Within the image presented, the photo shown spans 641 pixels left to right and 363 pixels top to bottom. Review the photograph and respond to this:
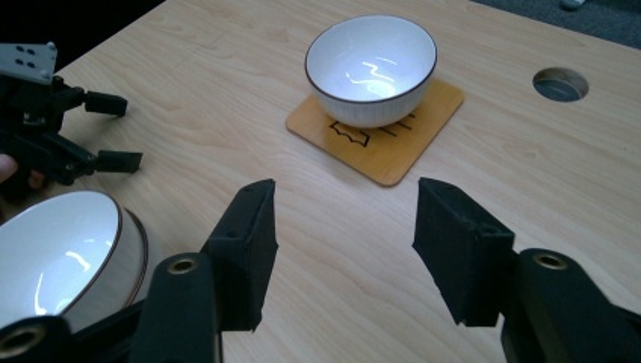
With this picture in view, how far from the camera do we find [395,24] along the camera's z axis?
31.1cm

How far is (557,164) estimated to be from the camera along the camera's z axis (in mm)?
288

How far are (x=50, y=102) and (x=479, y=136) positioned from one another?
0.41 metres

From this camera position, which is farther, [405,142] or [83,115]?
[83,115]

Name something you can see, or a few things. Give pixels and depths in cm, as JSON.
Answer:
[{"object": "square wooden coaster", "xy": [401, 144], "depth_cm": 31.5}, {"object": "larger white bowl", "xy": [61, 251], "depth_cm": 21.0}, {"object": "small white bowl", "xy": [371, 64], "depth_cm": 31.2}]

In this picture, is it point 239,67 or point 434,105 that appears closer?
point 434,105

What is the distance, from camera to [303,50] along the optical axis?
1.356 feet

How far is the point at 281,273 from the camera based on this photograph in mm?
276

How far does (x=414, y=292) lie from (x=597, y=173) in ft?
0.62

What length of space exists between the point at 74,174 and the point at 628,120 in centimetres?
50.5

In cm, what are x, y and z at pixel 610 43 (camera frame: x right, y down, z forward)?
(30.7, -14.6, 34.6)

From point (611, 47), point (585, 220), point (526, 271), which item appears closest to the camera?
point (526, 271)

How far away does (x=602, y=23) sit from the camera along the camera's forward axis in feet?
3.95

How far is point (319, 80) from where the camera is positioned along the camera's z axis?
29.7 centimetres

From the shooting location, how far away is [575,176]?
280 millimetres

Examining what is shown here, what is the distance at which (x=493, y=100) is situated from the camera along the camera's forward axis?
331 millimetres

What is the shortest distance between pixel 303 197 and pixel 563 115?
0.26m

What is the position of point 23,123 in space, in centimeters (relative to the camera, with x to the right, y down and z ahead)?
(-26.5, -5.2, 29.1)
